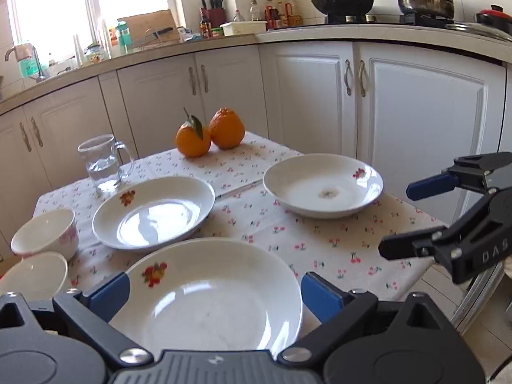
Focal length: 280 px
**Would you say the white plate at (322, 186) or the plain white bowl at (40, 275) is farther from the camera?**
the white plate

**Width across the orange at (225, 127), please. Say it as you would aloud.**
eight centimetres

